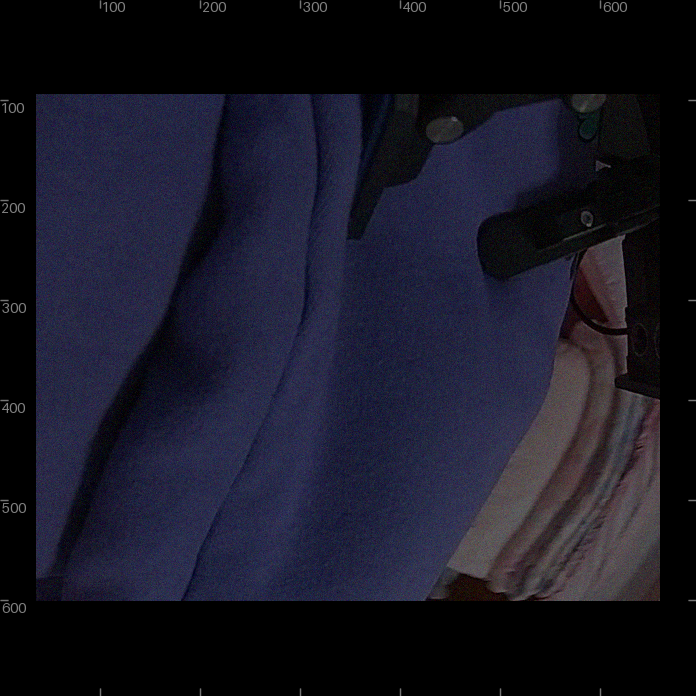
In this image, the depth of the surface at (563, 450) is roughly 1.037 m.
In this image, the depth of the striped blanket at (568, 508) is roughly 1.020 m.
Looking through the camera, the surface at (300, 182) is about 0.079 m away.
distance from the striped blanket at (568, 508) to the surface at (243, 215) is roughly 1.146 m
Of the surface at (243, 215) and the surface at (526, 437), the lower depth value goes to the surface at (243, 215).
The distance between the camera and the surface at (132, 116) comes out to 0.063 m.
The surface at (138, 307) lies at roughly 0.075 m from the camera.
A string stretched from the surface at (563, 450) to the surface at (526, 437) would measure 0.094 m.
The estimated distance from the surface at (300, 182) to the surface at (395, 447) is 0.066 m.
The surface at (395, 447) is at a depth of 0.117 m.
